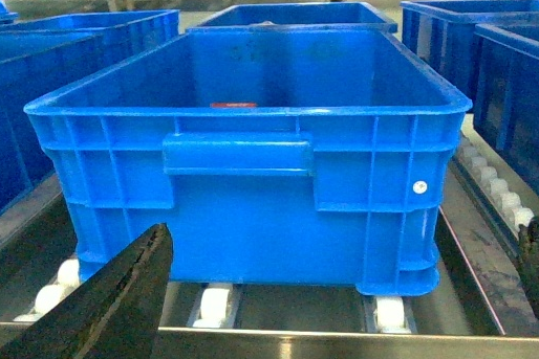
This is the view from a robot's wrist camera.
side-to-side offset of the blue container @ column 299, row 181 from fingertips
Left: 0.2cm.

Measured only along the gripper's pointing direction, how far away from the fingertips is the blue container @ column 299, row 181?
About 17.9cm.

